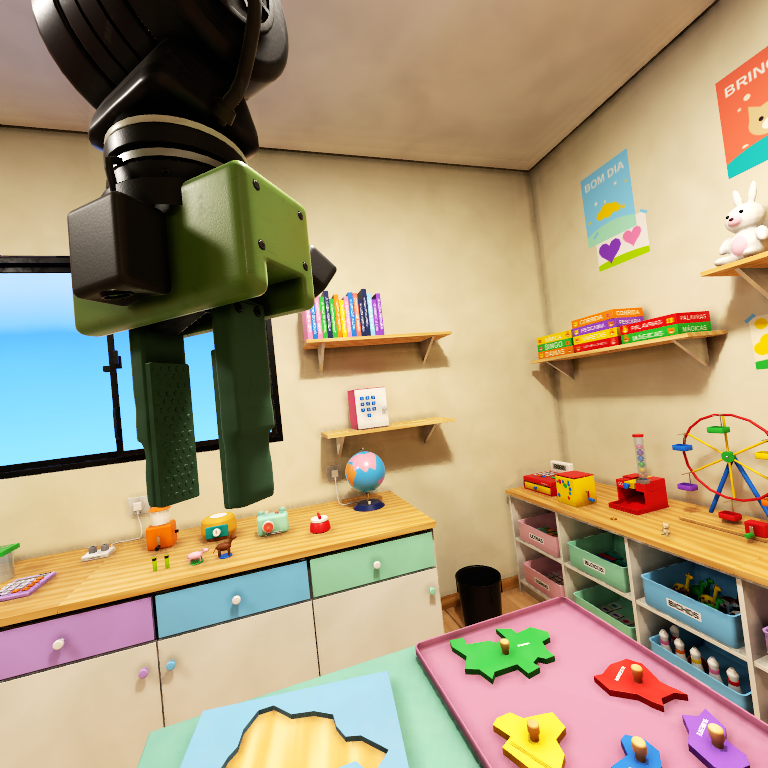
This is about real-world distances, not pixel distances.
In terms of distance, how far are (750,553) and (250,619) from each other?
173.3cm

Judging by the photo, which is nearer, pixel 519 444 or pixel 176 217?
pixel 176 217

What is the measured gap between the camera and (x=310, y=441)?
2.06 meters

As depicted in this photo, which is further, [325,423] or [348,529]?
[325,423]

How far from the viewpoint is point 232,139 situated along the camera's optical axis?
0.607ft

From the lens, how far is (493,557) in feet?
7.69

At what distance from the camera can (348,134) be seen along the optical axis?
204.0 cm

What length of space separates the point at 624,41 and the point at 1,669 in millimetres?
3264

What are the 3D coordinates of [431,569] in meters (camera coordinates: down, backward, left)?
(0.768, -1.569, -0.197)

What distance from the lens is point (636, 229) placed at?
1923mm

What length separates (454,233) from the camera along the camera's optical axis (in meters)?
2.40

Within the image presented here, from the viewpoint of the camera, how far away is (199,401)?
6.308 ft

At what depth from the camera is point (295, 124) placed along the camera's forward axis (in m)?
1.93

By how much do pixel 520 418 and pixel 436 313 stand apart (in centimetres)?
87.7

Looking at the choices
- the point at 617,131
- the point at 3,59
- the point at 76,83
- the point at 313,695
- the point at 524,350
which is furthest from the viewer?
the point at 524,350

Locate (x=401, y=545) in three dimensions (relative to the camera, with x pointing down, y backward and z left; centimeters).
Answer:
(65.5, -153.7, -7.1)

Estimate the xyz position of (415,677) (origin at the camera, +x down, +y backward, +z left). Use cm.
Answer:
(52.0, -67.2, -5.6)

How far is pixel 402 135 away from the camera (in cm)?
209.5

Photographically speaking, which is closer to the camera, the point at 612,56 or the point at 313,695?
the point at 313,695

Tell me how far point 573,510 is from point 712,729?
1484mm

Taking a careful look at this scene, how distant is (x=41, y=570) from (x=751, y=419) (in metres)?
2.92

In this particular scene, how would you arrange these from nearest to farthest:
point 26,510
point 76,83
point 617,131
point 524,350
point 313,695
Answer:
1. point 76,83
2. point 313,695
3. point 26,510
4. point 617,131
5. point 524,350

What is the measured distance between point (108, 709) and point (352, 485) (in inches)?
43.62
